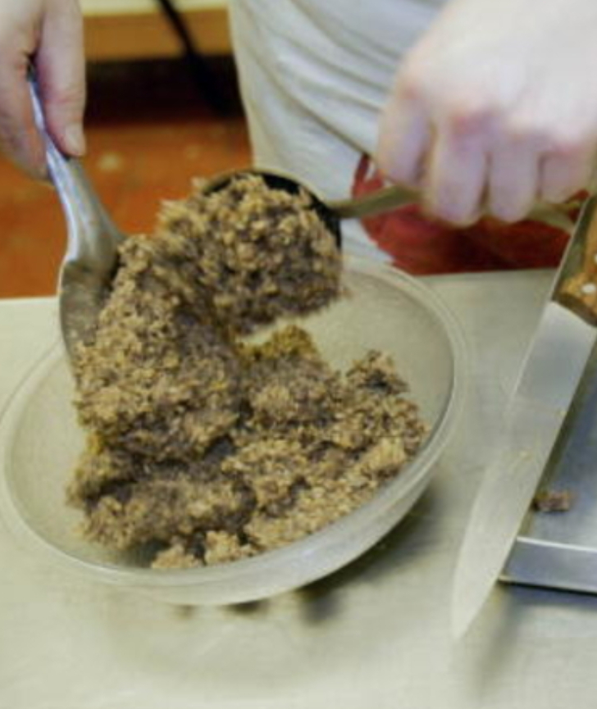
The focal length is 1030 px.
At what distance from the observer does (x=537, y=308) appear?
2.64 ft

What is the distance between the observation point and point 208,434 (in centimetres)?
63

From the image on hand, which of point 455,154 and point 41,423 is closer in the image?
point 455,154

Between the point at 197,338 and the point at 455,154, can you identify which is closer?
the point at 455,154

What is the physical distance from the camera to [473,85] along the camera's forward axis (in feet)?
1.61

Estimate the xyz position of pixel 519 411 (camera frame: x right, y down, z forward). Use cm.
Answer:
(14, 4, 65)

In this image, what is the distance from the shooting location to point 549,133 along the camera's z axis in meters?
0.50

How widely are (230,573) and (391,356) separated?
8.1 inches

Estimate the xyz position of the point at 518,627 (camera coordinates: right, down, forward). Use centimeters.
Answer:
(13, 16, 61)

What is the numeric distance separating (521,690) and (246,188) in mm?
333

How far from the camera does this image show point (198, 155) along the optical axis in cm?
209

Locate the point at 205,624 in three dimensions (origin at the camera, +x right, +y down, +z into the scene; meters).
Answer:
(-0.06, 0.17, 0.64)

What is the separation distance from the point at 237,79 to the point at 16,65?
1.66 metres

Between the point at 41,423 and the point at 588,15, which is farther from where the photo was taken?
the point at 41,423

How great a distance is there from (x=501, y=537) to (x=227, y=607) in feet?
0.59

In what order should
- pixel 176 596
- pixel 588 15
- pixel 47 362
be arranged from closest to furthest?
pixel 588 15 → pixel 176 596 → pixel 47 362

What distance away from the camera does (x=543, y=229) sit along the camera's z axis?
0.90m

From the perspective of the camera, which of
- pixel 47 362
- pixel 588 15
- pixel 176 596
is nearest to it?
pixel 588 15

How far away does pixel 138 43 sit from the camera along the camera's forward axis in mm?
2199

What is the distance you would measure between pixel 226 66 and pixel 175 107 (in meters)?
0.15

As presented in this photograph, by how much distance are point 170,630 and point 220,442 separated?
122 mm

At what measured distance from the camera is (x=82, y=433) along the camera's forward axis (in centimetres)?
70

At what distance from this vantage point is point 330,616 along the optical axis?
0.63m
